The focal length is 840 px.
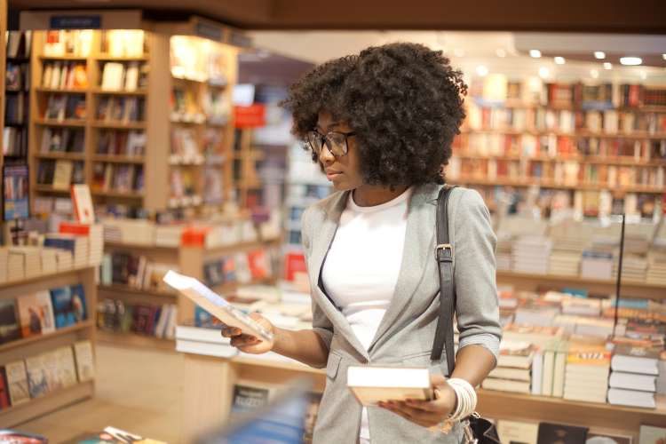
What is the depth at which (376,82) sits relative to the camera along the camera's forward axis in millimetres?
1816

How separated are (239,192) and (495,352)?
9975mm

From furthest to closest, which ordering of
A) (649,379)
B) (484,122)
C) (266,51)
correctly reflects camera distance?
(484,122) → (266,51) → (649,379)

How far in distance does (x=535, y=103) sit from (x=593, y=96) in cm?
167

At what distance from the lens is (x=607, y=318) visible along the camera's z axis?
4430 mm

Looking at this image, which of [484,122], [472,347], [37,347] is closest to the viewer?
[472,347]

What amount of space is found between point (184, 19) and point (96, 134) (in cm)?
137

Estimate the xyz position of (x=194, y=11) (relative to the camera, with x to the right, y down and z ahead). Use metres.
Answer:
(-1.23, -1.87, 7.45)

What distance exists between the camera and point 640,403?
3.37 m

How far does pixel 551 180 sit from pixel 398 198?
30.8ft

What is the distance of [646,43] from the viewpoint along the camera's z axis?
4.80 meters

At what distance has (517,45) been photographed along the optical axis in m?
6.00

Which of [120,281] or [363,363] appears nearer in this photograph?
[363,363]

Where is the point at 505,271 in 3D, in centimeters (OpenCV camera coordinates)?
(124, 35, 603)

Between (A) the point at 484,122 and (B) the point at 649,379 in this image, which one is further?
(A) the point at 484,122

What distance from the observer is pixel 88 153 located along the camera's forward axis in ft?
25.2

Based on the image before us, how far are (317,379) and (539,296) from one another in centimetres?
179

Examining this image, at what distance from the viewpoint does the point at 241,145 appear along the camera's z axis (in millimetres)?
11477

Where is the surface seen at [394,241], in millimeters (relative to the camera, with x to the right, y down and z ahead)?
(137, 42, 1863)

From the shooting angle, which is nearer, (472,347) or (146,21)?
(472,347)

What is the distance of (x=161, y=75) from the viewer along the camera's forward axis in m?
7.55

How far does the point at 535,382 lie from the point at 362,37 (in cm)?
884

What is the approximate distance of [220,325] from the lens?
3.77 m
